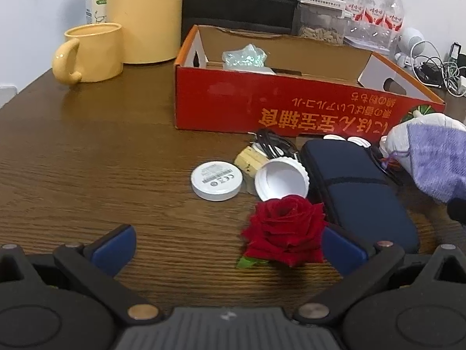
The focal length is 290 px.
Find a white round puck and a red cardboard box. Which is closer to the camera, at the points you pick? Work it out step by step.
White round puck: at (216, 180), depth ≈ 23.1 cm
Red cardboard box: at (323, 88), depth ≈ 27.7 cm
Comparison: 23.1 < 27.7
Answer: white round puck
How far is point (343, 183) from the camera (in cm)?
21.5
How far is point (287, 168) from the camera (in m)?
0.21
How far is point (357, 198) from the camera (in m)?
0.20
